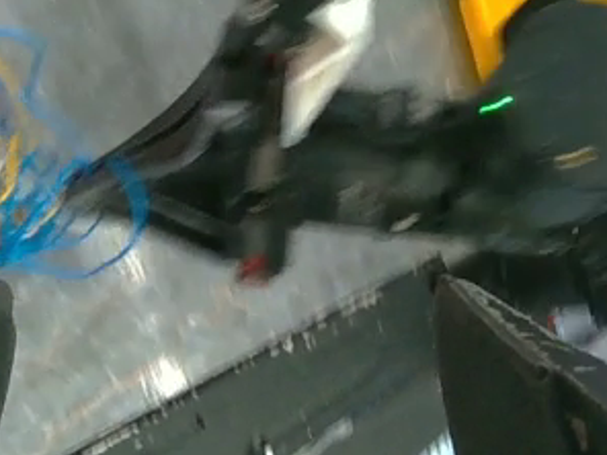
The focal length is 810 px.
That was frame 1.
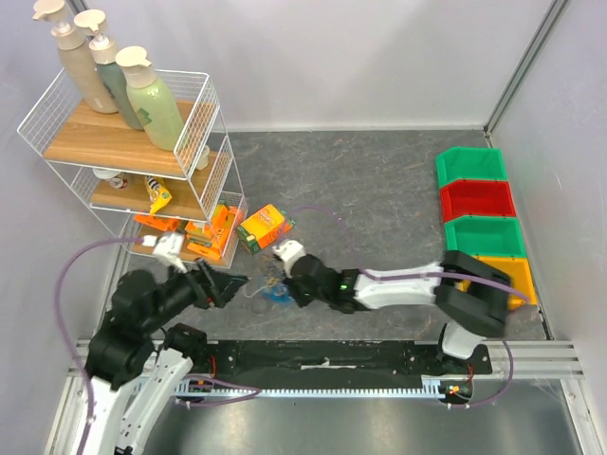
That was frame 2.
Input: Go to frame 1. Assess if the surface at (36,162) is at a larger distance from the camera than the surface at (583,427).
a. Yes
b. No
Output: a.
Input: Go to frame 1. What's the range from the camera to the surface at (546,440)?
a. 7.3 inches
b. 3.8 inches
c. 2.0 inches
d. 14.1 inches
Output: b.
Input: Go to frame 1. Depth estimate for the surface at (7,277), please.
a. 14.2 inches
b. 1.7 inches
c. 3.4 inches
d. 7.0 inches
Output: a.
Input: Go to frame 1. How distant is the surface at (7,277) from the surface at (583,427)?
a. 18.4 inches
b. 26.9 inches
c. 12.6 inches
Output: c.
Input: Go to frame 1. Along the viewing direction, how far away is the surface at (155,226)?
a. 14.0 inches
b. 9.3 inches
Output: a.
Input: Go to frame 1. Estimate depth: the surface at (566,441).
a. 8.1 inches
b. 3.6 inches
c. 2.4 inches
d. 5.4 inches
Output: b.
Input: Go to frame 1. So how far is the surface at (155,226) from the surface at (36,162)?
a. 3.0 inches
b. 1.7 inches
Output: a.
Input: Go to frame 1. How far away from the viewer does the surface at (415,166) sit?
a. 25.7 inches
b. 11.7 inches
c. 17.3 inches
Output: b.
